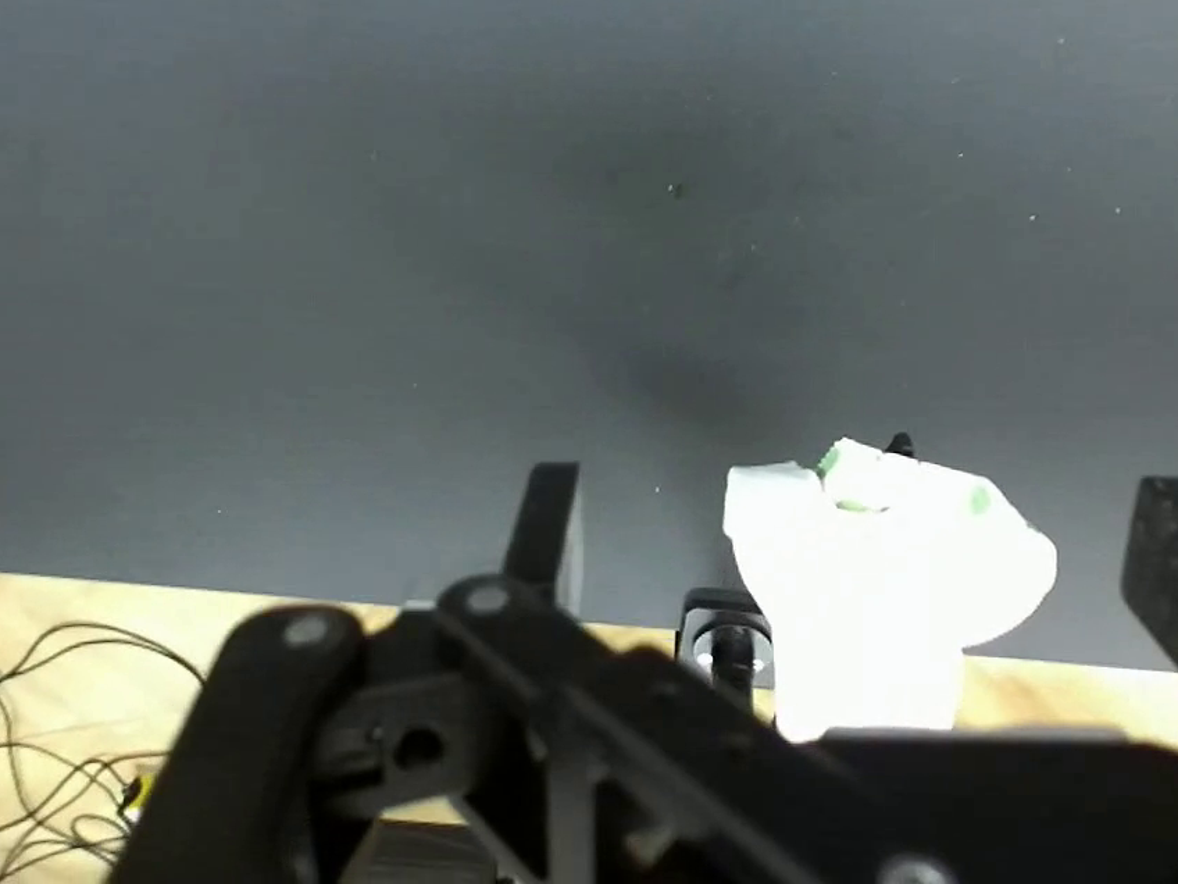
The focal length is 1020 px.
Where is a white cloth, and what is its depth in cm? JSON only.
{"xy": [893, 562], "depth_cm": 36.9}
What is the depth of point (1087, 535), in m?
0.686
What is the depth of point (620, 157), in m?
0.545
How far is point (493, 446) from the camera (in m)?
0.654
